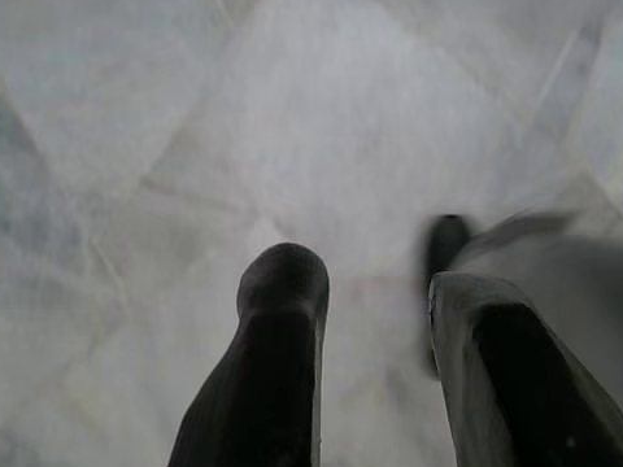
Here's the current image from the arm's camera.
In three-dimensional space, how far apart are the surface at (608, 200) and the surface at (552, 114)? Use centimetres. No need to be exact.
about 11 centimetres

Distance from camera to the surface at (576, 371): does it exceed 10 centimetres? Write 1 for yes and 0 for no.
0

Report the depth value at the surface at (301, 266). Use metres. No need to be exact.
about 0.09 metres

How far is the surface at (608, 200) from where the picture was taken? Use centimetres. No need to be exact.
about 56 centimetres

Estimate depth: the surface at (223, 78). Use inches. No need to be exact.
about 24 inches

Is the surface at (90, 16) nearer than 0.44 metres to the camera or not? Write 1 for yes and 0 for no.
0

